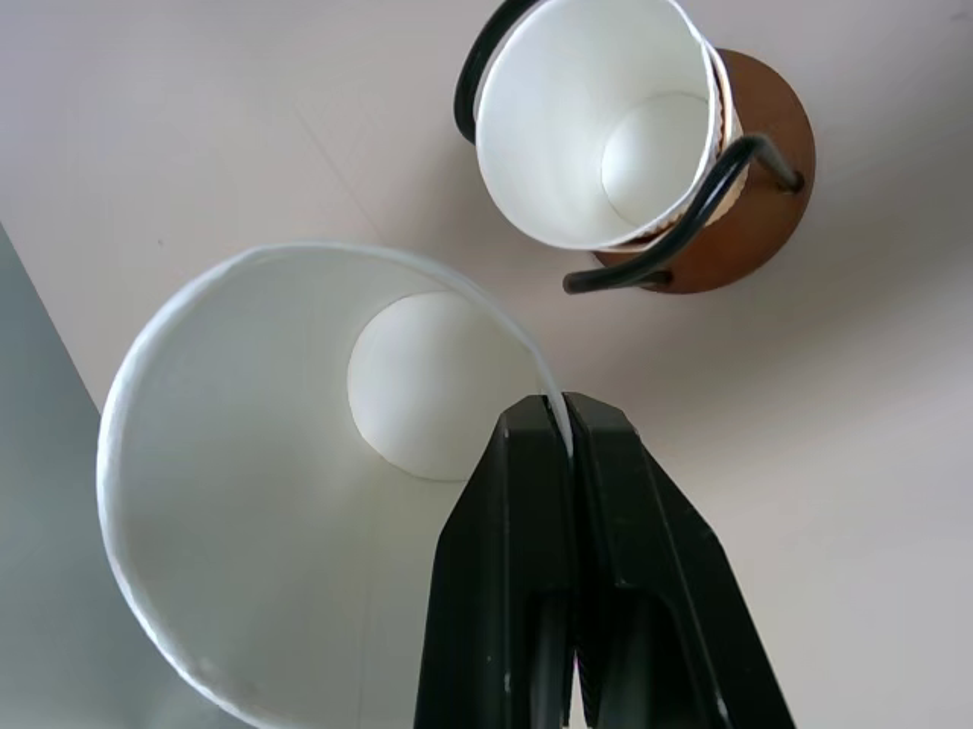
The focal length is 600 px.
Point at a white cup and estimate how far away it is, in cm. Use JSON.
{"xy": [599, 113], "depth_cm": 24.6}
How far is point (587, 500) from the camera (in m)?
0.067
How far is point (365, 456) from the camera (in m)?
0.153
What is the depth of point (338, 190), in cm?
36.7
